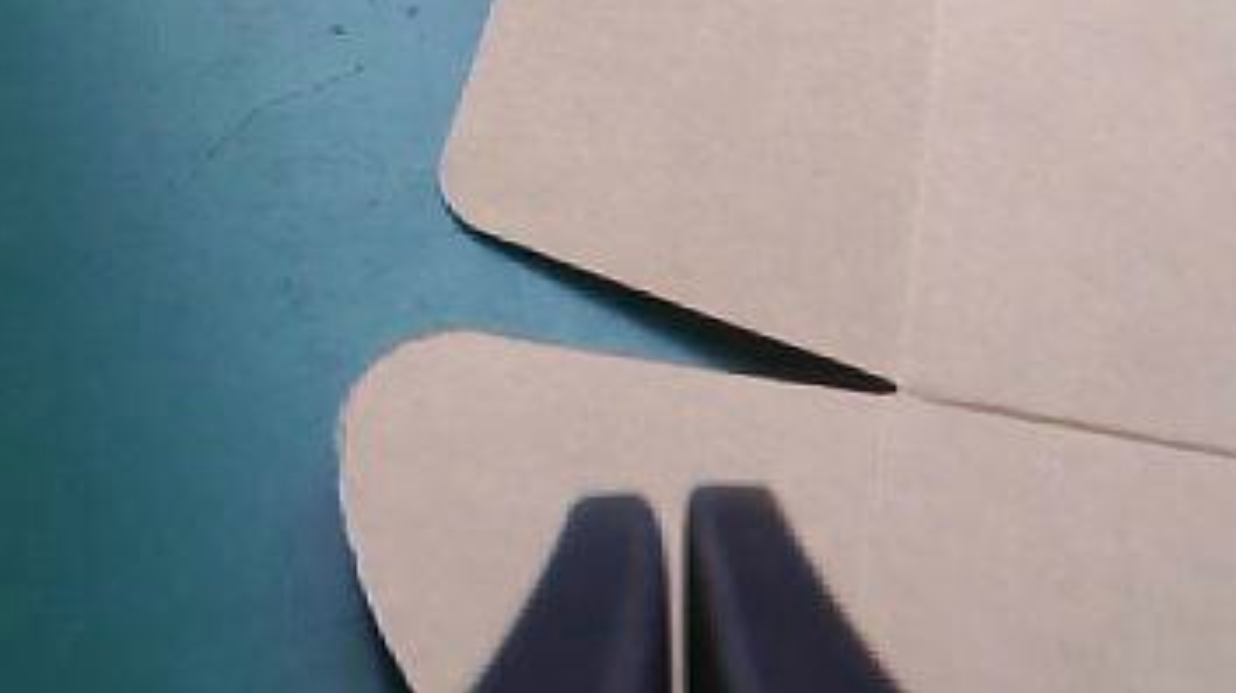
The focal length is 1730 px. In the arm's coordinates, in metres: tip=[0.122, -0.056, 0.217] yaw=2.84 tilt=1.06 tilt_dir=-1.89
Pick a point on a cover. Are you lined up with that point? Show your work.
Cover: at (709, 57)
Where the gripper would land, going straight down: below the image
Gap right in the image ≈ 0.018 m
Gap up in the image ≈ 0.206 m
Image right, in the arm's axes = (cos(yaw), sin(yaw)) = (cos(2.84), sin(2.84)) = (-0.955, 0.297)
Image up, in the arm's axes = (-sin(yaw), cos(yaw)) = (-0.297, -0.955)
Move = gap right × image right + gap up × image up = 0.018 × (-0.955, 0.297) + 0.206 × (-0.297, -0.955) = (-0.078, -0.191) m
New position = tip + move = (0.122, -0.056) + (-0.078, -0.191) = (0.044, -0.247) m
Distance to move = √((-0.078)² + (-0.191)²) = 0.206 m
Lined up (within 0.02 m)? 0.206 ≥ 0.02, so no
